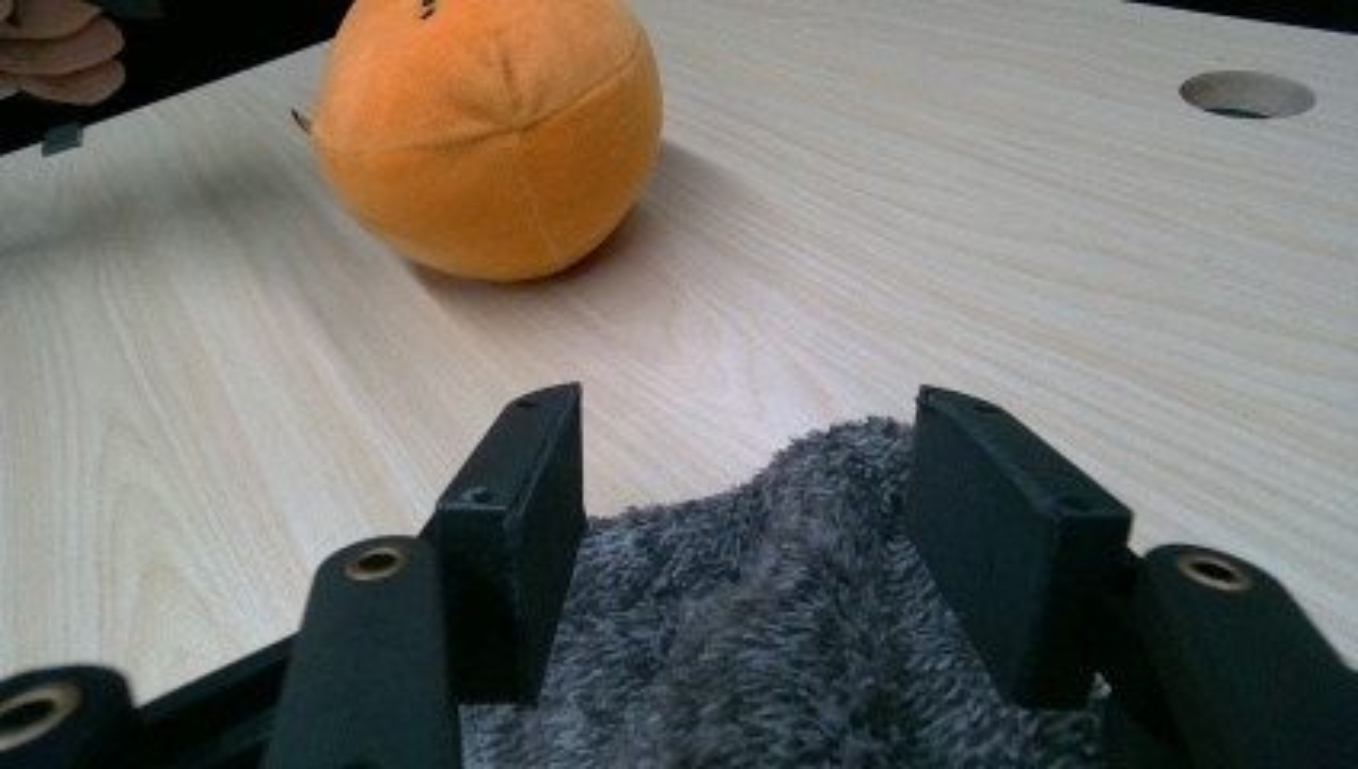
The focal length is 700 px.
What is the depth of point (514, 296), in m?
0.275
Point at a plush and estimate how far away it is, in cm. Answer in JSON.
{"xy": [488, 136], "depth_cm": 21.2}
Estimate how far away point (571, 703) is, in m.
0.144
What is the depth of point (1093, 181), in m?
0.278
